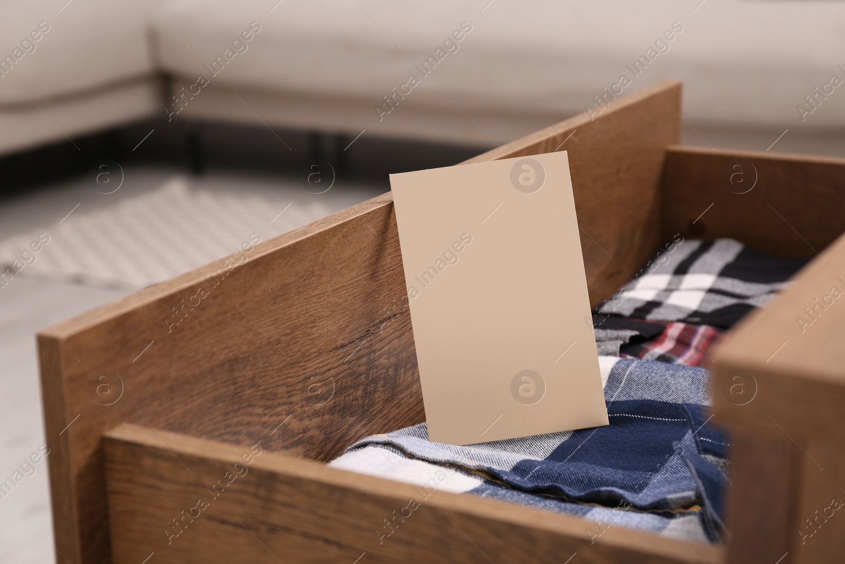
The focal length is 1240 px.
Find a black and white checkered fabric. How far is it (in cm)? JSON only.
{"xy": [702, 283], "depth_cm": 110.4}
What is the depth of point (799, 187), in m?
1.15
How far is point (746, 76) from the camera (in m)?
1.65
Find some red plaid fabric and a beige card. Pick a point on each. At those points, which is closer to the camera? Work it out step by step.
Red plaid fabric: pixel (678, 345), depth: about 101.6 cm
Beige card: pixel (499, 298), depth: about 84.9 cm
Depths: 84.9 < 101.6
Closer: beige card
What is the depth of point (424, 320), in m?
0.83
